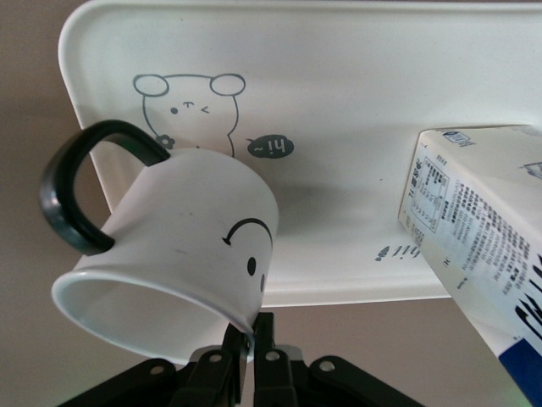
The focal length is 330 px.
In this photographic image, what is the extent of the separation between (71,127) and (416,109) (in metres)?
0.201

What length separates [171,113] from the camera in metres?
0.184

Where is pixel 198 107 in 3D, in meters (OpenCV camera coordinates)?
(-0.042, -0.056, 0.184)

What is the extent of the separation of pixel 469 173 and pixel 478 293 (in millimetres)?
61

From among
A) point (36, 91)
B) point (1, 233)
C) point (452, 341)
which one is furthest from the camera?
point (452, 341)

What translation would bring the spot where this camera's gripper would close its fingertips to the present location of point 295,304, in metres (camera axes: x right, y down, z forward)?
(0.029, 0.020, 0.113)

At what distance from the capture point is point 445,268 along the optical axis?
0.189m

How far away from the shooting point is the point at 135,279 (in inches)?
4.59

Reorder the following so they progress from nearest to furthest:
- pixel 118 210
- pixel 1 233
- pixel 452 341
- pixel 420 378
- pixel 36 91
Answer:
pixel 118 210 → pixel 36 91 → pixel 1 233 → pixel 452 341 → pixel 420 378

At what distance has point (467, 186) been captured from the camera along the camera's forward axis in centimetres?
16.0

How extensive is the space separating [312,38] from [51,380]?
1.334 feet

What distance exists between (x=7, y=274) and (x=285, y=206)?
22.0 centimetres

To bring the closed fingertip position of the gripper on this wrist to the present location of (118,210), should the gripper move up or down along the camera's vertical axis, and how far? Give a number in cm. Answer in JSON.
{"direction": "up", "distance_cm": 6.1}

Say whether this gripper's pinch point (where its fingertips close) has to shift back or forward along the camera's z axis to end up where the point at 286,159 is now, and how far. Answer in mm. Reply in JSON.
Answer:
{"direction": "forward", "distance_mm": 42}

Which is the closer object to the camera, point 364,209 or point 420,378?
point 364,209

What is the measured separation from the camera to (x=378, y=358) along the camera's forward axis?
35.6cm

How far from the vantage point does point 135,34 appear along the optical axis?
0.160 metres

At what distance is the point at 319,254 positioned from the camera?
25.8 cm

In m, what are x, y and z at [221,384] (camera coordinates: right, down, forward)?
(-0.016, 0.054, 0.099)

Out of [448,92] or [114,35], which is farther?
[448,92]

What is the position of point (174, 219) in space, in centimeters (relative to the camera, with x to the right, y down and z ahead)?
(-4.2, 0.5, 13.9)

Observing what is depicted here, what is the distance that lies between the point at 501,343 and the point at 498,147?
0.321 ft

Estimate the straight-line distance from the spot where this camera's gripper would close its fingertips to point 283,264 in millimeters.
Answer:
99

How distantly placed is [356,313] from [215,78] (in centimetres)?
23.9

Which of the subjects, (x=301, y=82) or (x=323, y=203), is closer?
(x=301, y=82)

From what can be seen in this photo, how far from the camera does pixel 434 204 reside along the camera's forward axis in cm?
19.1

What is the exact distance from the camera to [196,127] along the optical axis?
0.191m
